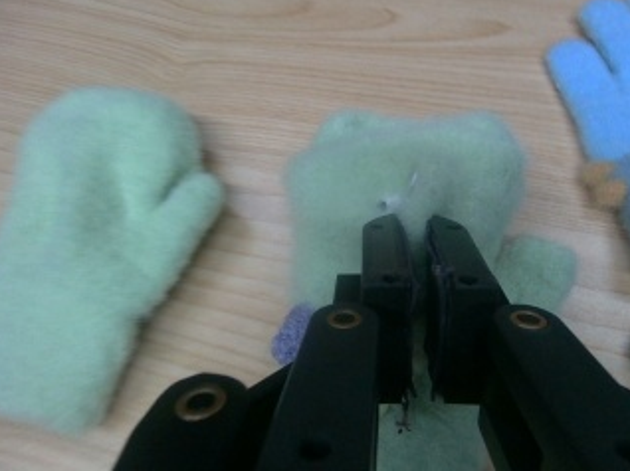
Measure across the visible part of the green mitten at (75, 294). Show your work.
Actual span ≈ 10.8 cm
Edge pixels: (29, 419), (150, 95)
Apparent span = √((150 - 29)² + (419 - 95)²) = 346 px
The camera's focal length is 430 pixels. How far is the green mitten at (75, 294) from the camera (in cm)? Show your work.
Distance from the camera = focal length · actual span / apparent span = 430 · 10.8 / 346 = 13.4 cm
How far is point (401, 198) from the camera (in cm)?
9.5
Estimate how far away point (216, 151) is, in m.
0.173
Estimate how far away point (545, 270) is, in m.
0.109
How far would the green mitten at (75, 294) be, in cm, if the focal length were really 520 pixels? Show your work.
Distance from the camera = focal length · actual span / apparent span = 520 · 10.8 / 346 = 16.2 cm
